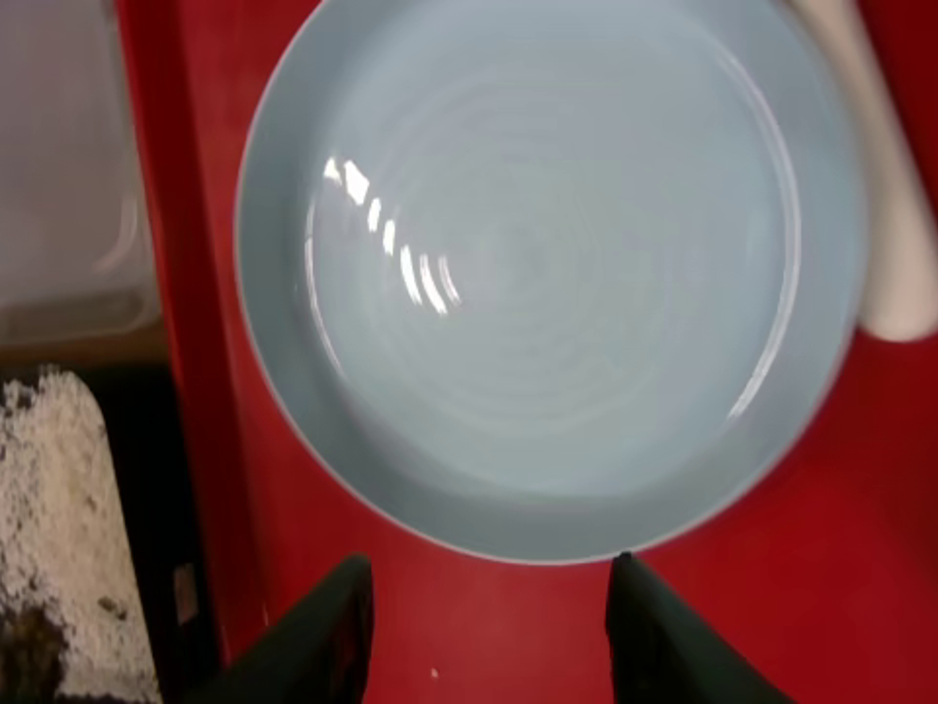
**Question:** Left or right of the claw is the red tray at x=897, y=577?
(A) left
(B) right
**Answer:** (B)

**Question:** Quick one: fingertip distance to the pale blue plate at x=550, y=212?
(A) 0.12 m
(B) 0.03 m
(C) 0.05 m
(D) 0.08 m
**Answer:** (A)

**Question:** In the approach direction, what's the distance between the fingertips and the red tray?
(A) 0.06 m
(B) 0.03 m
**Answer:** (A)

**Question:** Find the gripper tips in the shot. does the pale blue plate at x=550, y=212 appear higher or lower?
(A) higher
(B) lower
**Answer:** (A)

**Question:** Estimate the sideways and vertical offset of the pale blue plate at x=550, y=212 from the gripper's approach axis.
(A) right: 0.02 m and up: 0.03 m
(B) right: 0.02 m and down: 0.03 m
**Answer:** (A)

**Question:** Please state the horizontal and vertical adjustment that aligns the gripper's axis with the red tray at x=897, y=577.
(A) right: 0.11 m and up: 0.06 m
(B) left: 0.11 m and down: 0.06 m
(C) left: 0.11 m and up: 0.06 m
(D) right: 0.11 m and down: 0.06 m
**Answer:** (D)

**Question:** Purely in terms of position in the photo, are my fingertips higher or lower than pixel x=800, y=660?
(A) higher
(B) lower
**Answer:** (A)

